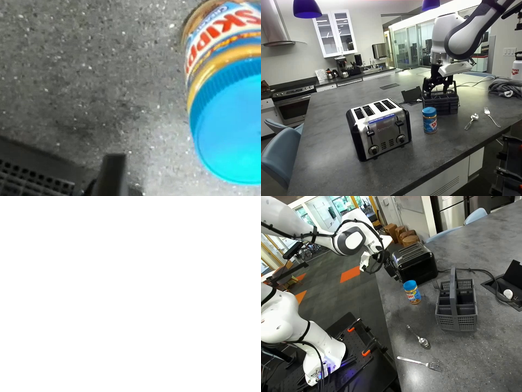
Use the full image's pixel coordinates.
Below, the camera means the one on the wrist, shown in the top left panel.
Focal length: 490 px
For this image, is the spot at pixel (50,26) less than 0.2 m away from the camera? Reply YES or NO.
NO.
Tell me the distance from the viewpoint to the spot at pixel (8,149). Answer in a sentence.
From the lens, the spot at pixel (8,149) is about 0.41 m away.
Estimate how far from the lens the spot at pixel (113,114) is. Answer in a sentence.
The z-distance from the camera to the spot at pixel (113,114) is 0.40 m.
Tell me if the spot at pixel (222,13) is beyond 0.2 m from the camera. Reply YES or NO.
YES.
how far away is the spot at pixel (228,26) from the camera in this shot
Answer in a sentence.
The spot at pixel (228,26) lies at roughly 0.29 m from the camera.
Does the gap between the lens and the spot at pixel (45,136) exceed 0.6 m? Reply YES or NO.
NO.
